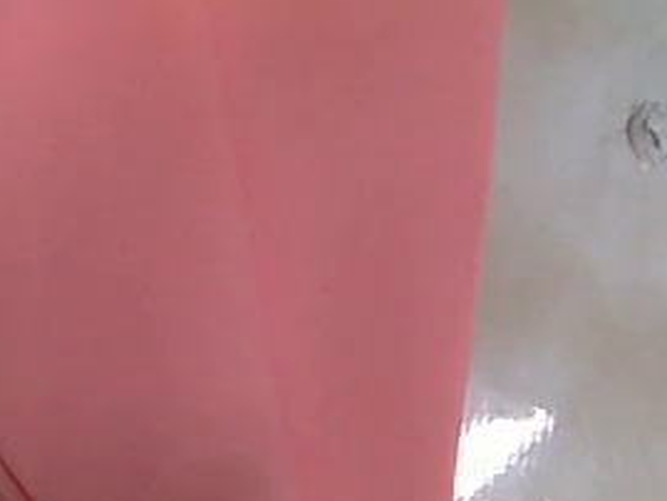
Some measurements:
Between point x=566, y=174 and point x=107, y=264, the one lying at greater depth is point x=566, y=174.
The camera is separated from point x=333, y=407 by 3.9in.
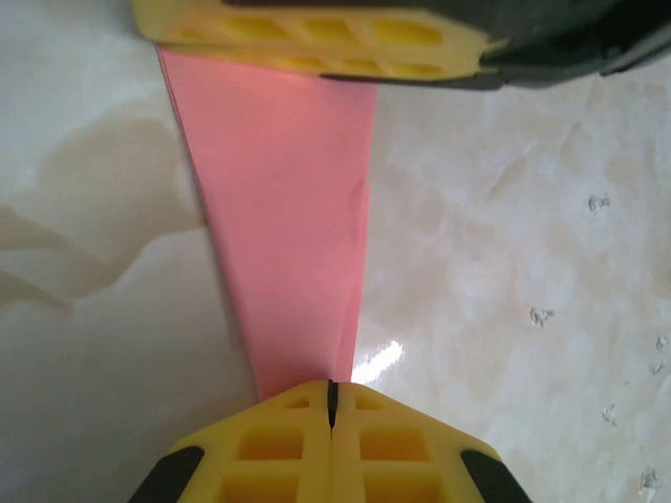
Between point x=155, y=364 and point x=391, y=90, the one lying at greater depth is point x=391, y=90.
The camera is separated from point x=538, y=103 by 5.3in.
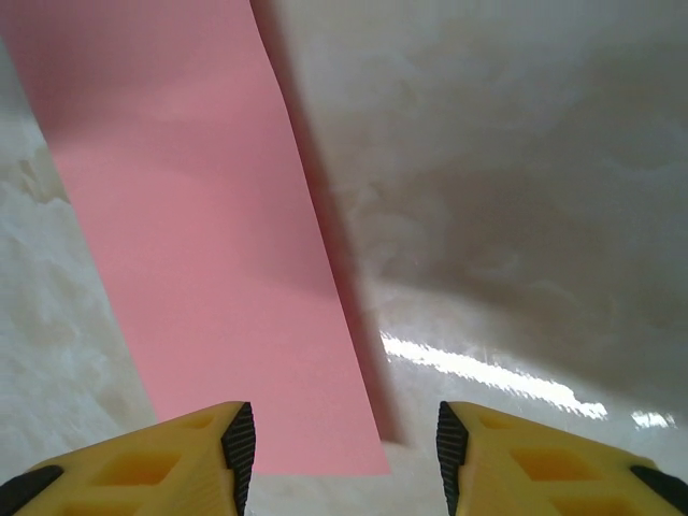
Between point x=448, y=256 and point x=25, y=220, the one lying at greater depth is point x=25, y=220.
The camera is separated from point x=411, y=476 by 5.3in.
